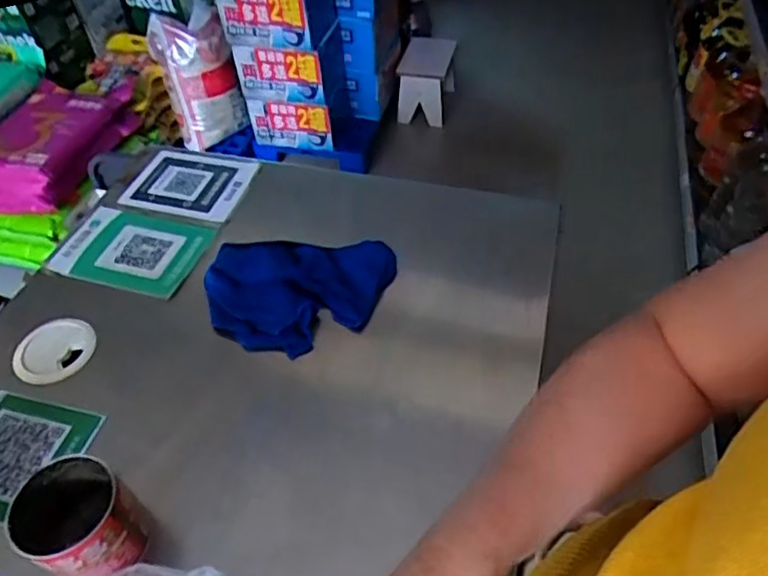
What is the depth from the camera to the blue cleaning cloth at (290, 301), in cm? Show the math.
Edges: (203, 280), (393, 280)
Physical size across the line of sight ≈ 18.3 cm
Apparent size = 393 − 203 = 190 px
Focal length ≈ 600 px
Depth = focal length × physical size / apparent size = 600 × 18.3 / 190 = 57.8 cm
